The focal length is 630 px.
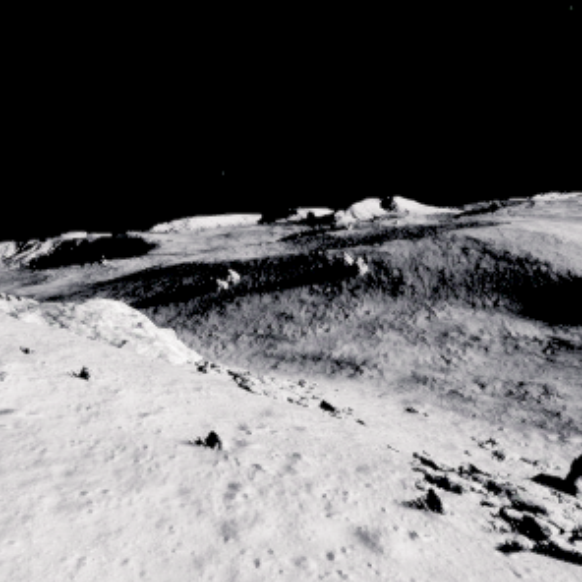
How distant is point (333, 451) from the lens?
22.6m

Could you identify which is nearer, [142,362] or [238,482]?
[238,482]

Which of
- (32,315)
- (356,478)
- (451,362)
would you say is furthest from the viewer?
(451,362)

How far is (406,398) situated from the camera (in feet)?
169

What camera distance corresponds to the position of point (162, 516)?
50.5 feet

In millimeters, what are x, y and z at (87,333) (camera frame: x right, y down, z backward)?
(-10525, 1916, -35751)

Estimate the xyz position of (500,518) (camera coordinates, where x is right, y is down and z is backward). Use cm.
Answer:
(601, 625, -1854)

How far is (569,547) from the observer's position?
16421 mm

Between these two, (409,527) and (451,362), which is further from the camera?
(451,362)

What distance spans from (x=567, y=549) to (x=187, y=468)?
9.91m

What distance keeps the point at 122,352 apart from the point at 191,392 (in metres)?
7.12

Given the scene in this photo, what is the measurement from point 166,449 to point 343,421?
1302cm

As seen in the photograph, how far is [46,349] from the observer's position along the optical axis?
29.6 metres

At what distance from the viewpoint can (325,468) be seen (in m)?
20.4

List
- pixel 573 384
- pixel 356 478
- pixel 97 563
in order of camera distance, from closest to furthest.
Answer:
pixel 97 563, pixel 356 478, pixel 573 384

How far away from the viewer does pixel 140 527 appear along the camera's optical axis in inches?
581

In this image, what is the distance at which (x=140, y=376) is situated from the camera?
28356mm

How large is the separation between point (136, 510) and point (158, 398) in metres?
10.0

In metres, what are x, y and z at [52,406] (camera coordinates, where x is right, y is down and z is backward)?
(-7.36, 3.39, -21.85)

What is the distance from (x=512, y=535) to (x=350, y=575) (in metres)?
5.82

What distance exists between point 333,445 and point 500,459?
444 inches

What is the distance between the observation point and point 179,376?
30832 mm

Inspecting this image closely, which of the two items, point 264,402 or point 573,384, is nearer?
point 264,402
